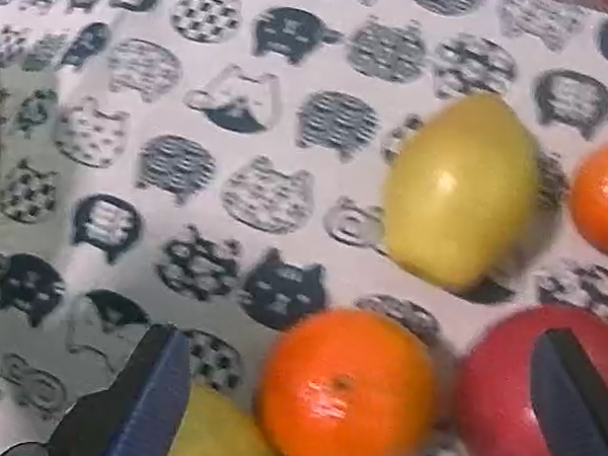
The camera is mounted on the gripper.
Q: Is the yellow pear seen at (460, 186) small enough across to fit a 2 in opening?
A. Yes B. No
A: B.
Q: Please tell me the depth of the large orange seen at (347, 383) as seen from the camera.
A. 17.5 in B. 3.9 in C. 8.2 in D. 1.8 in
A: C.
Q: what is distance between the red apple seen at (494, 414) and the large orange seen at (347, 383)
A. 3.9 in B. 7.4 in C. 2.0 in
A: C.
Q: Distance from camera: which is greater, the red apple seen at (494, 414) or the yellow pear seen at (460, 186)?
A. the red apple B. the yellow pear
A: B.
